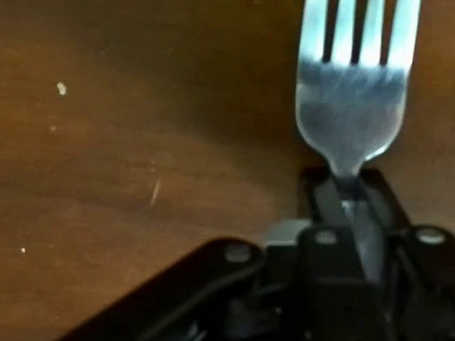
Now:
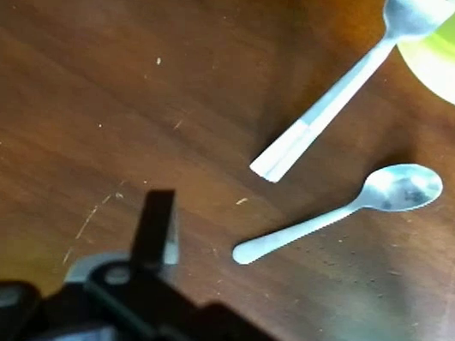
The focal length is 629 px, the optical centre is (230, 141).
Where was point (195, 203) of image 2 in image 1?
hidden
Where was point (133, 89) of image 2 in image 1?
[45, 161]
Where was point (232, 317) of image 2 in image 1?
on the gripper
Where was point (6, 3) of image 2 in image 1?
out of view
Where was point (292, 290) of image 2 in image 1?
out of view
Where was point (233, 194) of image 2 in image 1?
hidden
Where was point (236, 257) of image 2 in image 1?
out of view
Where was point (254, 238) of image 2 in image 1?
hidden
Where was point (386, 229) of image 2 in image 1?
out of view
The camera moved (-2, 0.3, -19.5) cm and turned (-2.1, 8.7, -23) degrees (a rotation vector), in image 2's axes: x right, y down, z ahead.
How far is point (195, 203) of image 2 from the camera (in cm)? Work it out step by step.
In image 1: hidden, so can't triangulate
Depth by eye ≈ 39.0 cm
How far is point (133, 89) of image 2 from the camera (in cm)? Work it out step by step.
In image 1: (45, 161)
Lens distortion: small
Corrected for the turn = (45, 161) rotated by (2.1, -8.7, 23) degrees = (-50, 41)
Disparity in x = -50 − 133 = -183 px
Pixels from centre = -50 − 230 = -280 px
Depth = (focal length × move right − pixels from centre × move ahead) ÷ disparity = (629 × (-2) − (-280) × (-19.5)) ÷ (-183) = (-1258 − 5460) ÷ (-183) = -6718 ÷ (-183) = 36.7 cm
